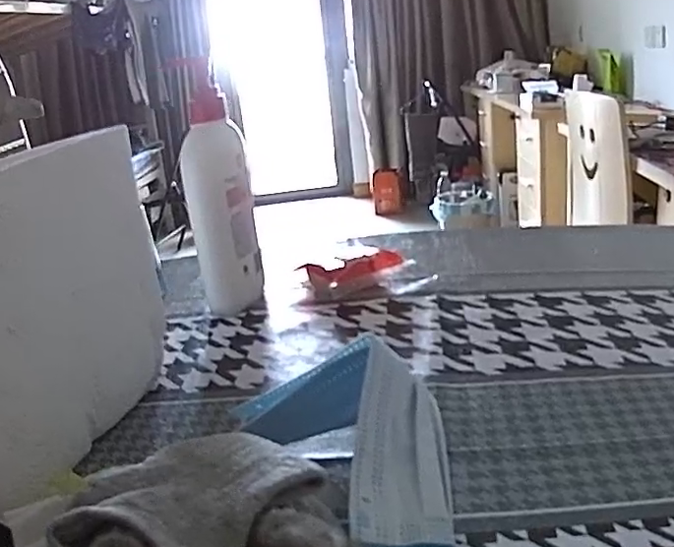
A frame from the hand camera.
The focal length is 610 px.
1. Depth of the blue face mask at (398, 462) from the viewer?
0.222 m from the camera.
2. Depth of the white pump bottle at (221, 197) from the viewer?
0.430 m from the camera.
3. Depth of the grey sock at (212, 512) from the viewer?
0.182 m from the camera.
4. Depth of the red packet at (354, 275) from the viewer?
0.447 m from the camera.
